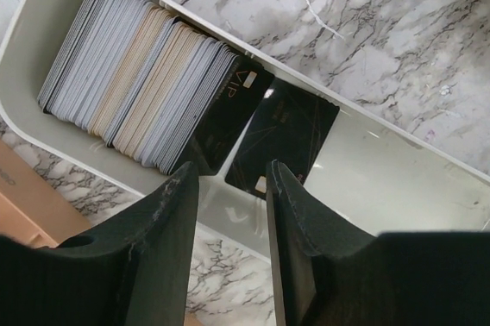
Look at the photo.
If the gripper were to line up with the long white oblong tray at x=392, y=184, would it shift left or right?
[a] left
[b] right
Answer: b
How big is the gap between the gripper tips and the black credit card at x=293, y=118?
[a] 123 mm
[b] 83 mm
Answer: a
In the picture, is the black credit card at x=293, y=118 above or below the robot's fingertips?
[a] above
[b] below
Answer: a
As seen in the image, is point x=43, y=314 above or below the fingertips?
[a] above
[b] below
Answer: b
